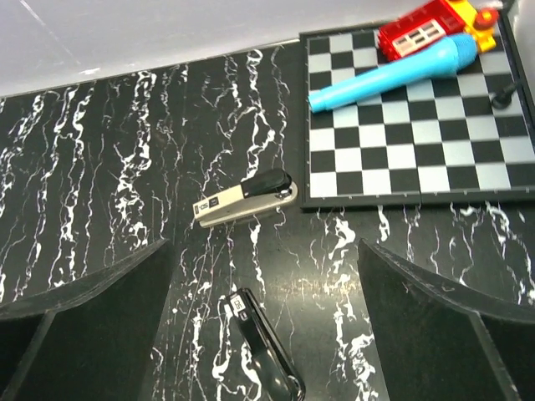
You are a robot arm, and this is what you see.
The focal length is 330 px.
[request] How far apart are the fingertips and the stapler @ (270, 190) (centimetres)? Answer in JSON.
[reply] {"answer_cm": 28.9}
